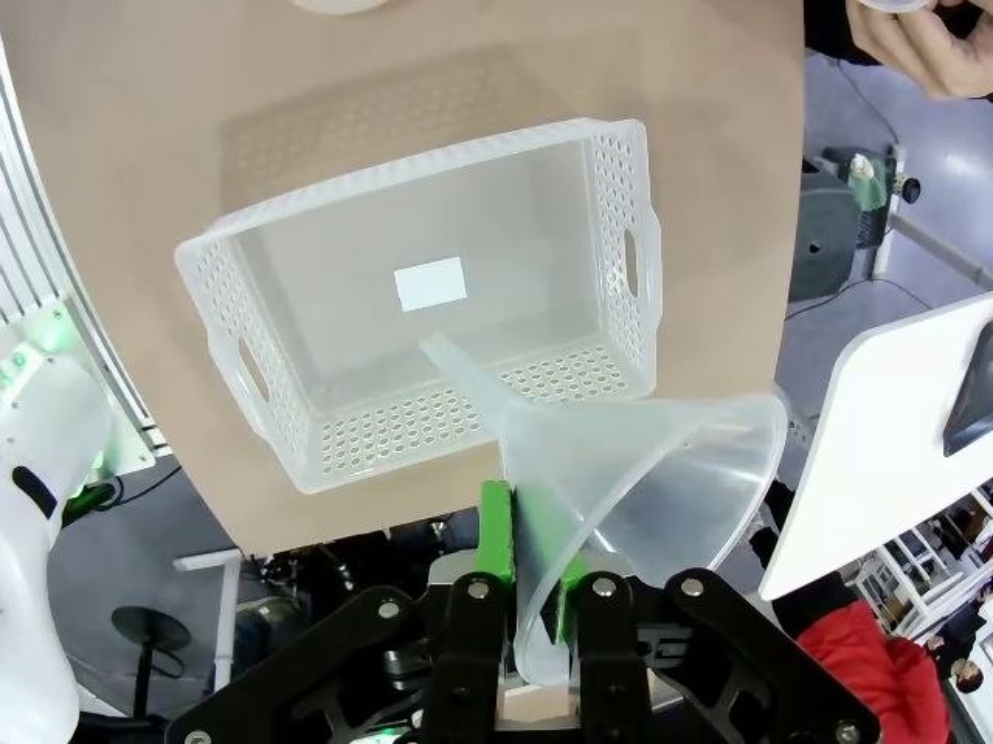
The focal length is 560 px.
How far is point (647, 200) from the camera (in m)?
0.334
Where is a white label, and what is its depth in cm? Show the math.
Pixel: (436, 282)
Edge pixels: (397, 292), (462, 277)
Apparent span = √((462 - 397)² + (292 - 277)²) = 67 px
Actual span ≈ 5.0 cm
Distance from the camera = focal length × actual span / apparent span = 560 × 5.0 / 67 = 41.8 cm
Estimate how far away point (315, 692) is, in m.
0.080
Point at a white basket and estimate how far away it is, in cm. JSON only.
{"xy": [501, 241], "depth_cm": 40.8}
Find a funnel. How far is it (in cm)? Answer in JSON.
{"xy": [657, 502], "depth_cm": 16.3}
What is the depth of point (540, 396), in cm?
44.2
